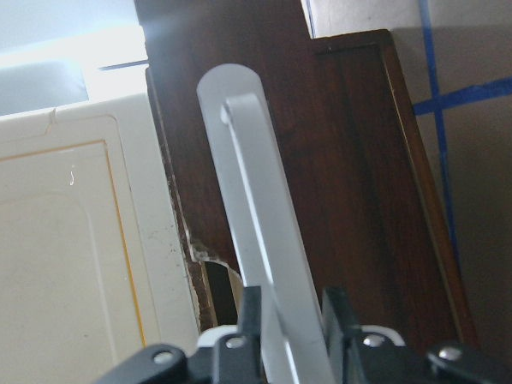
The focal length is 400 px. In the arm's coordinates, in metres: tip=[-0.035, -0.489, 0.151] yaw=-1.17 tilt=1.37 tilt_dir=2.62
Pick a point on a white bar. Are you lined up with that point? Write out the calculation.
White bar: pixel (270, 255)
Going straight down, the gripper lands at: (292, 301)
Gap right in the image ≈ -0.009 m
Gap up in the image ≈ 0.022 m
Image right, in the arm's axes = (cos(yaw), sin(yaw)) = (cos(-1.17), sin(-1.17)) = (0.390, -0.921)
Image up, in the arm's axes = (-sin(yaw), cos(yaw)) = (0.921, 0.390)
Move = gap right × image right + gap up × image up = -0.009 × (0.390, -0.921) + 0.022 × (0.921, 0.390) = (0.017, 0.017) m
Goal = tip + move = (-0.035, -0.489) + (0.017, 0.017) = (-0.018, -0.472) m
Length of the move = √(0.017² + 0.017²) = 0.024 m
Lined up (within 0.02 m)? 0.024 ≥ 0.02, so no
